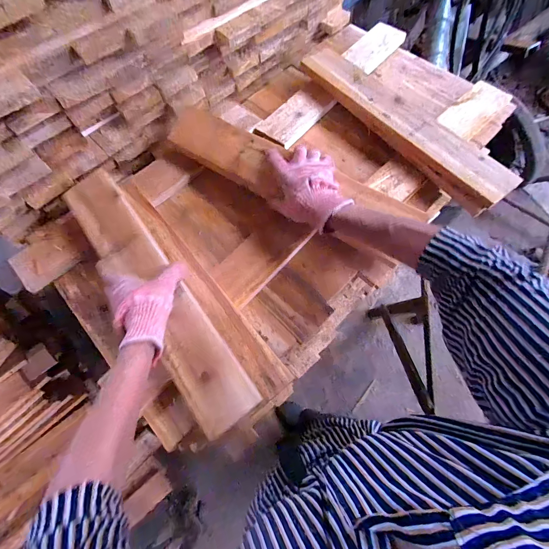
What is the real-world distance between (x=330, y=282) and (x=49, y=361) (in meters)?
0.95

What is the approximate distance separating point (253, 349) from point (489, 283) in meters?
0.30

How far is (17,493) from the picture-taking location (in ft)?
2.99

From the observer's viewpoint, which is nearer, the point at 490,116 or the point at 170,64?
the point at 170,64

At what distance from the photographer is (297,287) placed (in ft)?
1.63

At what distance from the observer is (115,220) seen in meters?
0.48

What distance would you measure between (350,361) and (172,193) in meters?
1.10

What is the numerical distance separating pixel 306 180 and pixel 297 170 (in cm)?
4.2

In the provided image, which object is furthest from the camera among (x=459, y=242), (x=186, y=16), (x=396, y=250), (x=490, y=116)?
(x=490, y=116)

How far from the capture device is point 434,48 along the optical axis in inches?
53.56

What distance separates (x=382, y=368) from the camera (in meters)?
1.32

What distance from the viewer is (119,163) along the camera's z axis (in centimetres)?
61.3

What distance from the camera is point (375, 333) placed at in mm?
1341

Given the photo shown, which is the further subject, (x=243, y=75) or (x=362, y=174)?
(x=243, y=75)

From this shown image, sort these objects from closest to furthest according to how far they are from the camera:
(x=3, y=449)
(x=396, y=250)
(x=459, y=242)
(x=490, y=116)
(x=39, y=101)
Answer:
(x=459, y=242)
(x=396, y=250)
(x=39, y=101)
(x=490, y=116)
(x=3, y=449)

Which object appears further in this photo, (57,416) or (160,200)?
(57,416)

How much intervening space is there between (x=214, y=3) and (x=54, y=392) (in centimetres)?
115.4

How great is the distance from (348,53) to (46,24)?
0.64 metres

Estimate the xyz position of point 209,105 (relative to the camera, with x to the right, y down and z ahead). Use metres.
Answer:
(-0.150, -0.390, 0.652)

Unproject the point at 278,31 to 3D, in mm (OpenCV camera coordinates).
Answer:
(10, -564, 658)

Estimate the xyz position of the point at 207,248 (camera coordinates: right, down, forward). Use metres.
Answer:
(-0.125, -0.048, 0.529)

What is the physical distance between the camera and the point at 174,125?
605 mm

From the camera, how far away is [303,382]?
4.207 ft
